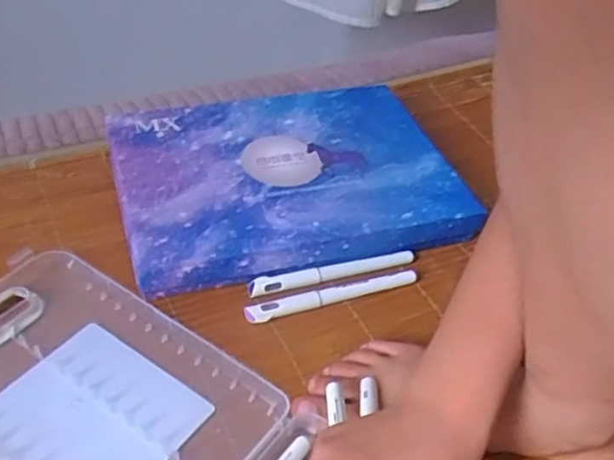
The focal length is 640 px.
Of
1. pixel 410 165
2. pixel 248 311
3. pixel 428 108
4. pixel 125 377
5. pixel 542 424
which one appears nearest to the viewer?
pixel 542 424

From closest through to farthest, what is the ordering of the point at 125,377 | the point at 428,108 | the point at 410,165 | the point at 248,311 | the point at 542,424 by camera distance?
the point at 542,424, the point at 125,377, the point at 248,311, the point at 410,165, the point at 428,108

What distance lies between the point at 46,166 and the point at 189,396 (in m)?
0.27

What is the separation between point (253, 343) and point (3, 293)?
0.575 feet

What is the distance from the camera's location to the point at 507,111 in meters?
0.19

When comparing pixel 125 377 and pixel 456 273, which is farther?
pixel 456 273

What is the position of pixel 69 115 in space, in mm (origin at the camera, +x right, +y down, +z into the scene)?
(-229, -111, 603)

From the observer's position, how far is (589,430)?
1.089 ft

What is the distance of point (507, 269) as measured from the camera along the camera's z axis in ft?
1.01

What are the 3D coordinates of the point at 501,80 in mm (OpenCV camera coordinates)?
(56, -43, 188)

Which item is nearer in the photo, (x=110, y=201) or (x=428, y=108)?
(x=110, y=201)

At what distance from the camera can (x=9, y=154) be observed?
0.56 meters

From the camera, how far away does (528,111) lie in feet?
0.57

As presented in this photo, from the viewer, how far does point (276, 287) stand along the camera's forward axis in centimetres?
46.4

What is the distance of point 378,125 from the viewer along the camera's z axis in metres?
0.57

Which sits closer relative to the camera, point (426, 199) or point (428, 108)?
point (426, 199)

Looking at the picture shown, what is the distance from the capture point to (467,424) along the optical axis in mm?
297

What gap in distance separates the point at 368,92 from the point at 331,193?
149 mm

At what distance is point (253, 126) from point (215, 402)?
0.833 ft

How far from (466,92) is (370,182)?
0.23 m

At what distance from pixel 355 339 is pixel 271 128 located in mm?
207

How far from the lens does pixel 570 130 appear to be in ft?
0.52

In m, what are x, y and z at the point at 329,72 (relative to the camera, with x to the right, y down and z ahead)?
(0.025, -0.175, 0.710)
